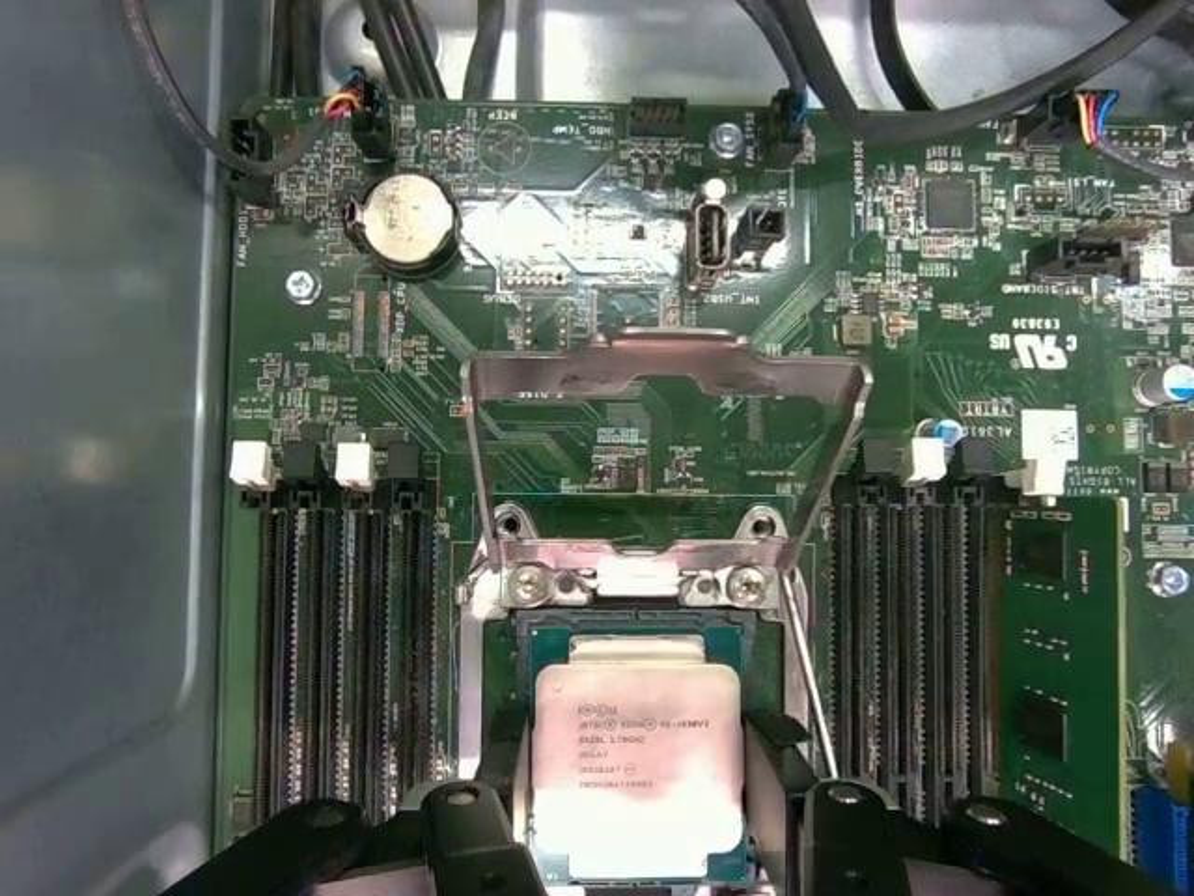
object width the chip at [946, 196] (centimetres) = 1.1
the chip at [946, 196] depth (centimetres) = 16.9
